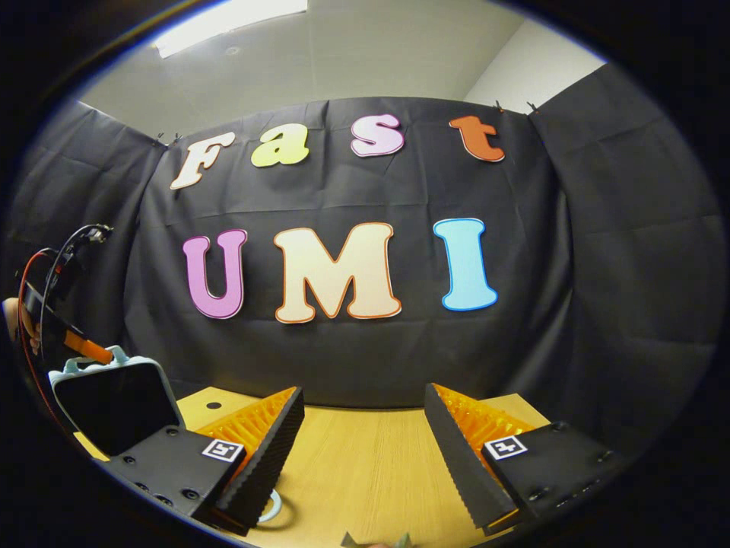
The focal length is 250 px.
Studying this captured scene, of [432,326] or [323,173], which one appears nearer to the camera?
[432,326]

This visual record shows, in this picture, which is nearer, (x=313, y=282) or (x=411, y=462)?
(x=411, y=462)

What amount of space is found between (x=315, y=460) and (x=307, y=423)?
0.581 ft

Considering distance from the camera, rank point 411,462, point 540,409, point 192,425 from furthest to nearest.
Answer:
point 540,409
point 192,425
point 411,462

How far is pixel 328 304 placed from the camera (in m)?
0.681

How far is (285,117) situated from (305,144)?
0.791ft

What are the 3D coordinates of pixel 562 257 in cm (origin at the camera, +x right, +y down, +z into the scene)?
(70.6, -7.3, 65.5)

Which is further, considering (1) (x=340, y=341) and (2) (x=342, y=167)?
(2) (x=342, y=167)

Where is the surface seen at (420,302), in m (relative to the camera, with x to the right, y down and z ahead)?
(0.157, 0.092, 0.675)

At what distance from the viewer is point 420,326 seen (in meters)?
0.665

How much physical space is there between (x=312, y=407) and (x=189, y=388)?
0.555 metres

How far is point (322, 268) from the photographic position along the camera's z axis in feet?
2.271

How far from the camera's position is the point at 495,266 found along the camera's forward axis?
66.8cm

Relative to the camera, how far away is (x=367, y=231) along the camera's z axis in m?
0.709

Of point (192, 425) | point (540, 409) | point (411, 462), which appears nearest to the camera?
point (411, 462)

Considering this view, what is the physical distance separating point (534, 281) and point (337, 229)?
0.660 metres

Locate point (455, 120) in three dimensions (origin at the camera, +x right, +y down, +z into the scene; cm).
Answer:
(36.1, -70.5, 74.4)

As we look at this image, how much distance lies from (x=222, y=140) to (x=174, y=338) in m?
0.975

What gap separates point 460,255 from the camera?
682 mm

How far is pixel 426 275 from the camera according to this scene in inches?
27.00

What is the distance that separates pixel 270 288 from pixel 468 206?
26.94 inches

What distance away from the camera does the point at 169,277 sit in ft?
2.324

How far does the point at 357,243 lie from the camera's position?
70.4cm
